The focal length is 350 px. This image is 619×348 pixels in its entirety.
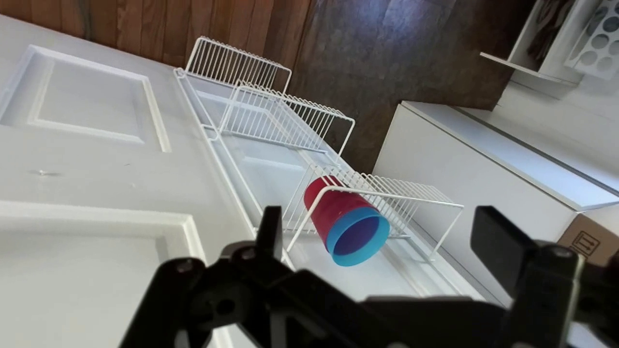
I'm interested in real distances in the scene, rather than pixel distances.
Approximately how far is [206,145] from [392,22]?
933 mm

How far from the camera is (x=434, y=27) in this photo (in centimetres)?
138.0

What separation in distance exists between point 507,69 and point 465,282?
1451 mm

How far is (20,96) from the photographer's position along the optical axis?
1.898 feet

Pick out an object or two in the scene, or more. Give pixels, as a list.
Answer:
- basket (401, 196)

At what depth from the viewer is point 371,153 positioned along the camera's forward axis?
1.600 metres

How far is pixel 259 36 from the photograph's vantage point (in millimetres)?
1128

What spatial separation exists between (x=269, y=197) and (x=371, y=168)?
3.621 ft

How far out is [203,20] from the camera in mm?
1036

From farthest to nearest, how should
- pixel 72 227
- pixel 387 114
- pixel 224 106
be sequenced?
pixel 387 114
pixel 224 106
pixel 72 227

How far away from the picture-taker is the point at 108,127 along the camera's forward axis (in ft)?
1.977

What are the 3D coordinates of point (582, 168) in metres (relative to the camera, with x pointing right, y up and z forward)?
(0.933, 0.027, 1.225)

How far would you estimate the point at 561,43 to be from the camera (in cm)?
127.5

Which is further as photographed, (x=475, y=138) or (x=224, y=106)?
(x=475, y=138)

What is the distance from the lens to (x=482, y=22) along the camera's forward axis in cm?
144.8

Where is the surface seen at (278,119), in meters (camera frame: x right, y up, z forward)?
(-0.096, 0.161, 1.000)

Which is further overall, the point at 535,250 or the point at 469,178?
the point at 469,178

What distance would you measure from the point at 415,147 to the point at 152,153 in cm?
107.9
